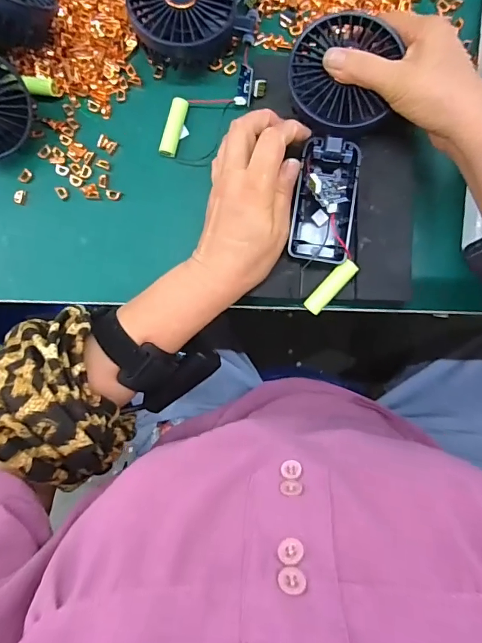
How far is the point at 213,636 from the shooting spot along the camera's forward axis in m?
0.183

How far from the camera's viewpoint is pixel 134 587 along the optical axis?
0.646ft

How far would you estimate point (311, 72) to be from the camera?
290mm

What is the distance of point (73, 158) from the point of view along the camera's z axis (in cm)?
36.3

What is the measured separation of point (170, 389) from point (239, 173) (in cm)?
18.3

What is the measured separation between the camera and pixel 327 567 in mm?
204

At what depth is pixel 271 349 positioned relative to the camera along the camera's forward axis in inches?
41.33

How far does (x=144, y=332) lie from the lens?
301 mm

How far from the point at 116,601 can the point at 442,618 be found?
13.5 centimetres

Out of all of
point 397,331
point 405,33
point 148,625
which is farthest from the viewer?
point 397,331

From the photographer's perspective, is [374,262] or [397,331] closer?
[374,262]

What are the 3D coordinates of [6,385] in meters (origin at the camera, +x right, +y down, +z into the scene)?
(-0.154, 0.040, 0.285)

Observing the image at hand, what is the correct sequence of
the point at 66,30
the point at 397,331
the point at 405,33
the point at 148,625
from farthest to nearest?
1. the point at 397,331
2. the point at 66,30
3. the point at 405,33
4. the point at 148,625

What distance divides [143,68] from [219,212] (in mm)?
180

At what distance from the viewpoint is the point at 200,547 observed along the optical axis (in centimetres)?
21.4

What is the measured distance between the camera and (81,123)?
0.365 metres

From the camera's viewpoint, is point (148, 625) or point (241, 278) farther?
point (241, 278)

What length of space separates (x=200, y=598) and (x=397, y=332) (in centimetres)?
91.7

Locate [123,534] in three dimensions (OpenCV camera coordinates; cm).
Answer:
(-5.7, 10.2, 21.6)

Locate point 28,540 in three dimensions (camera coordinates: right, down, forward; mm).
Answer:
(-113, 114, 239)

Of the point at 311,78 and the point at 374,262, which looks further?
the point at 374,262

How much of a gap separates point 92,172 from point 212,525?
29.8 cm

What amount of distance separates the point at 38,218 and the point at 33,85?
11.3 centimetres
